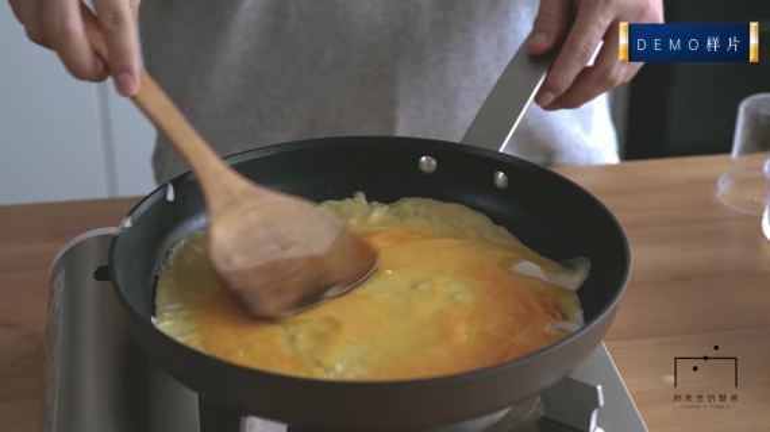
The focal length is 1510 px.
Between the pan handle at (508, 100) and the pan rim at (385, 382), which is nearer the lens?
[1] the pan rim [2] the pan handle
[1]
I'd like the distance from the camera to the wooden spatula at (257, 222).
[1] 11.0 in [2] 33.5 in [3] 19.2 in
[2]
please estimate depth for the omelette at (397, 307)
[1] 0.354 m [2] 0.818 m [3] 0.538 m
[2]
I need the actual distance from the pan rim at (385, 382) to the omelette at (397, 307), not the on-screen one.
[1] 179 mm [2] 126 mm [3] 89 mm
[2]
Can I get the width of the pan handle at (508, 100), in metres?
0.024 m
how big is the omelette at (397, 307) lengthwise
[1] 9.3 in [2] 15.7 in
[1]
